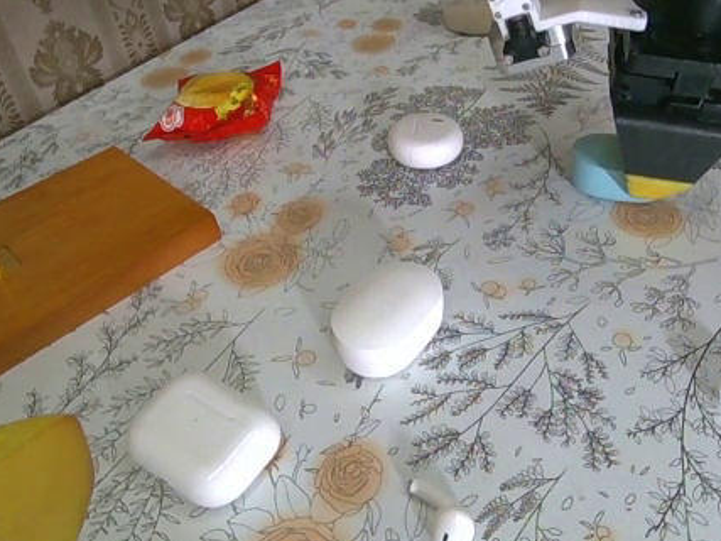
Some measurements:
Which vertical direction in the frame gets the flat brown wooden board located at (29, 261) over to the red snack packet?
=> Up.
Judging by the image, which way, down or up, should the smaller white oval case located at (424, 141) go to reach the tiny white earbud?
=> Down.
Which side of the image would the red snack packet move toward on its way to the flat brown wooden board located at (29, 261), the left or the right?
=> Left.
